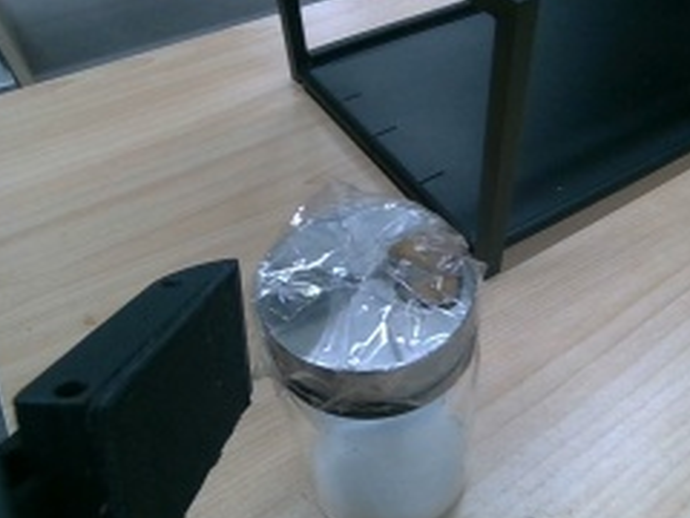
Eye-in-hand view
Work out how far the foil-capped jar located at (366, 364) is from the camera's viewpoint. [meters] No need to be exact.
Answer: 0.14 meters
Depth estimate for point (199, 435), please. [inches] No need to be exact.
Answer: 3 inches
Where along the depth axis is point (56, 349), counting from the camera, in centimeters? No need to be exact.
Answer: 29 centimeters
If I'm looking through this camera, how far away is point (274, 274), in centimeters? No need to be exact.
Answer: 16 centimeters
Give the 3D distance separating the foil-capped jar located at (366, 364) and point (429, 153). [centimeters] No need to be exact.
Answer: 21 centimeters
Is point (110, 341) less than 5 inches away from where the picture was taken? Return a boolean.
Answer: True
